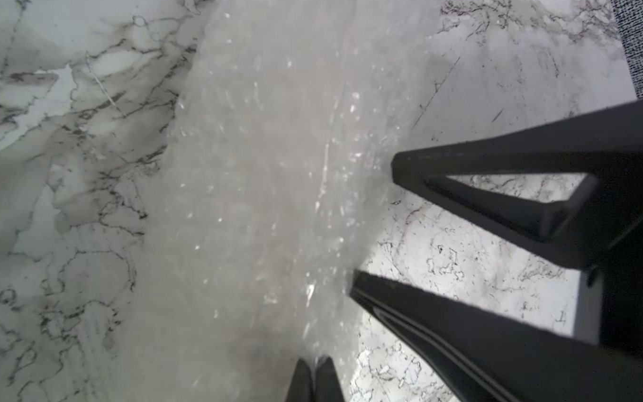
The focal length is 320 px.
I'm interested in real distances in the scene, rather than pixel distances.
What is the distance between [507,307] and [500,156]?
19.1 cm

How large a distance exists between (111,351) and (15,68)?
0.110 metres

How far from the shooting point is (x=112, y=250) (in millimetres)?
128

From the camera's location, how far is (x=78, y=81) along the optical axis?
0.411 ft

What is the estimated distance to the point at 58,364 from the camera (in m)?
0.117

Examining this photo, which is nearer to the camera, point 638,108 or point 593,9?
point 638,108

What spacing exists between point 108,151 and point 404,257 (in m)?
0.170

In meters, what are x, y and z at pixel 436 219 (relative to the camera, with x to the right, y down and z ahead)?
(0.078, 0.011, 0.224)

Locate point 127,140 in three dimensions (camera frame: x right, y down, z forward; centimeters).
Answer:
(-8.4, -2.5, 13.3)

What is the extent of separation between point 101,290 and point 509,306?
0.270 meters

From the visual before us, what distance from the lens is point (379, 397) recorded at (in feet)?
0.617

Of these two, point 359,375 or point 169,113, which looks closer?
point 169,113

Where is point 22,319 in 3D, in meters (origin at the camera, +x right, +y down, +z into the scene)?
(-0.110, 0.041, 0.112)

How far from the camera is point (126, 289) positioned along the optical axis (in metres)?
0.129

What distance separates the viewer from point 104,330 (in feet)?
0.409

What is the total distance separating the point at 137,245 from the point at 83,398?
5.7 cm

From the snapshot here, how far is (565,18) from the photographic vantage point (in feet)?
1.123

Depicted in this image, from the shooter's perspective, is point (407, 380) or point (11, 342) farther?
point (407, 380)

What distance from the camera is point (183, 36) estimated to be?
0.147 m

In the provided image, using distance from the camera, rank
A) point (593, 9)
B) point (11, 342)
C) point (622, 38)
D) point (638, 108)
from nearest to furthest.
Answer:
point (638, 108)
point (11, 342)
point (593, 9)
point (622, 38)

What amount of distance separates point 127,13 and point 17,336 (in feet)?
0.425

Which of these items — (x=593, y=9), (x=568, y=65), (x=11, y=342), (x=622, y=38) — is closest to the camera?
(x=11, y=342)

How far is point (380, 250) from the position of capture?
197 millimetres
